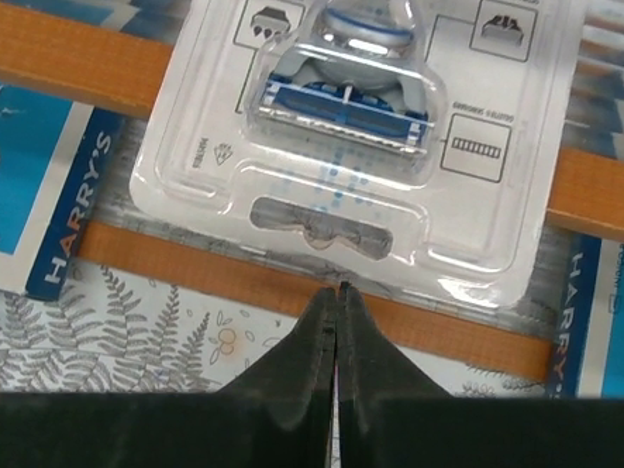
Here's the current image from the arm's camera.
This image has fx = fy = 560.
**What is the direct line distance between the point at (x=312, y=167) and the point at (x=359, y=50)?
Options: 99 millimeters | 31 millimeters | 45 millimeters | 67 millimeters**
31 millimeters

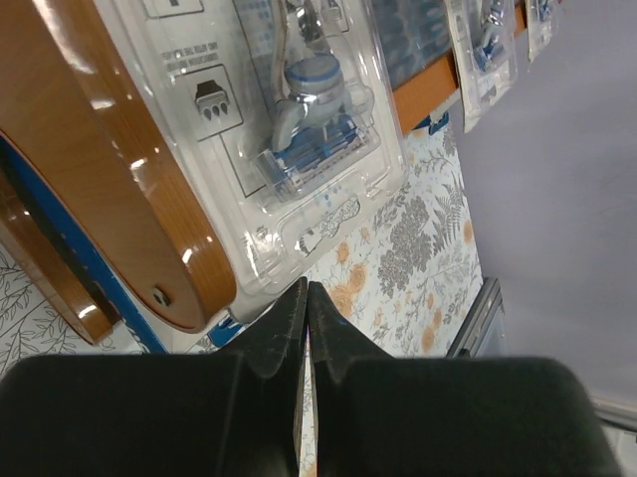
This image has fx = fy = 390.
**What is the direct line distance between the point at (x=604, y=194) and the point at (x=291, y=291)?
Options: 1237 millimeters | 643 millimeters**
643 millimeters

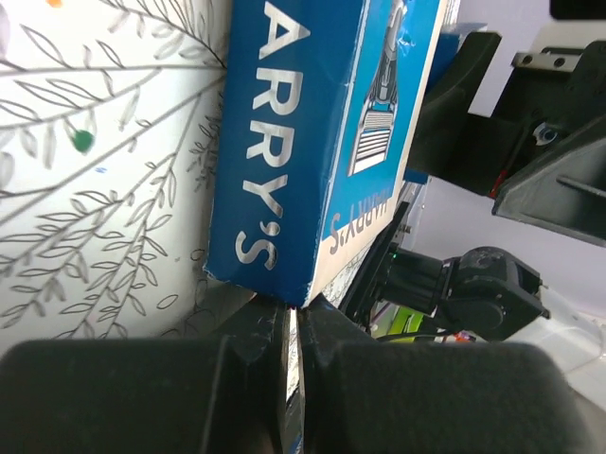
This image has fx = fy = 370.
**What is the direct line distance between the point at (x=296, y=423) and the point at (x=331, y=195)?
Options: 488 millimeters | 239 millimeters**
239 millimeters

